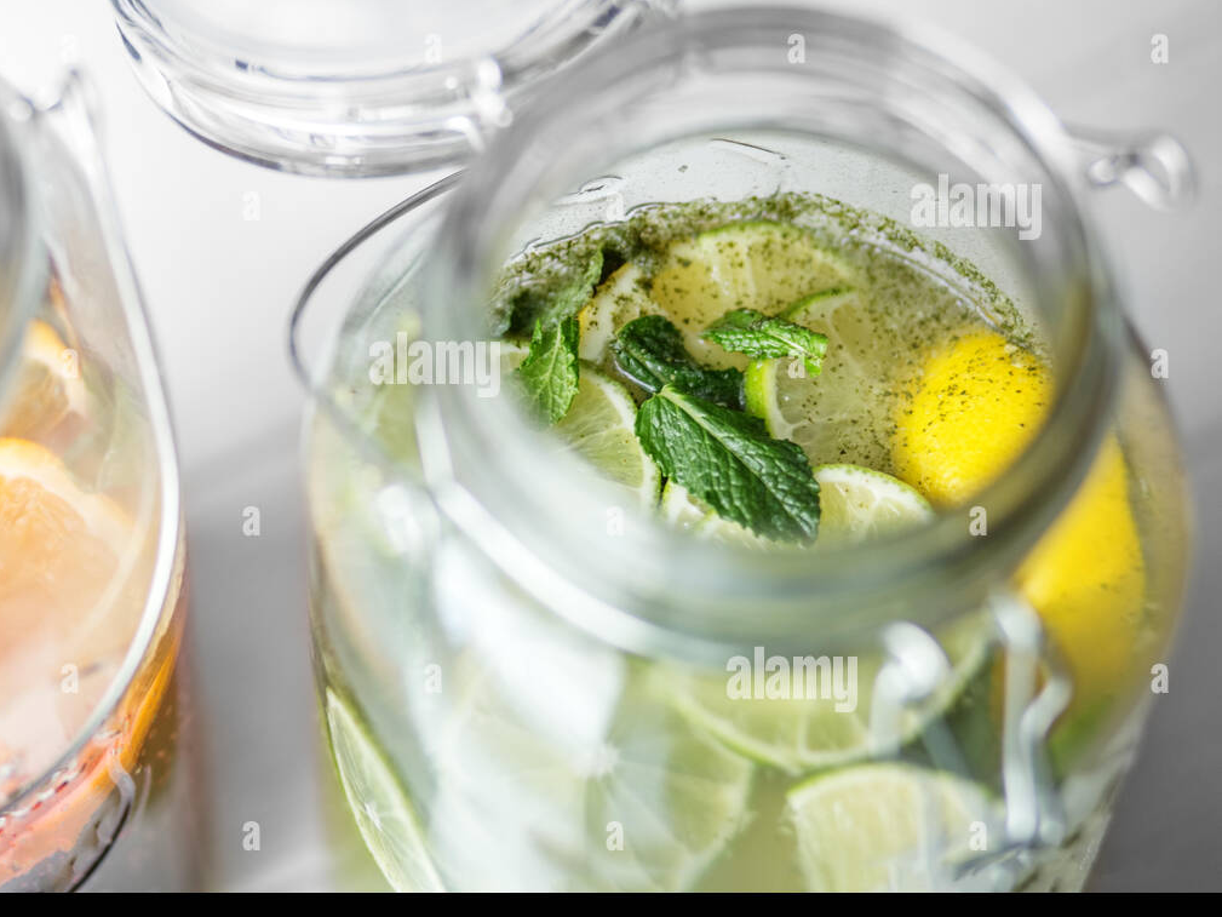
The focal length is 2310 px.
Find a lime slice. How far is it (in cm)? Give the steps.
Location: (586, 792)
Endpoints: (439, 792), (750, 792)
Size in the image = 750 - 439 = 311 px
True size ≈ 4.9 cm
Distance = focal length × true size / size in the image = 2310 × 4.9 / 311 = 36.4 cm
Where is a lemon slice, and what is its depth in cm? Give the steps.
Location: (1076, 548)
Endpoints: (940, 351), (1139, 674)
Size in the image = √((1139 - 940)² + (674 - 351)²) = 379 px
True size ≈ 6.2 cm
Distance = focal length × true size / size in the image = 2310 × 6.2 / 379 = 37.8 cm
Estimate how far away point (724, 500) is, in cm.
37.6
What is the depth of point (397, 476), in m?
0.367
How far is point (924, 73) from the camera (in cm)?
35.2
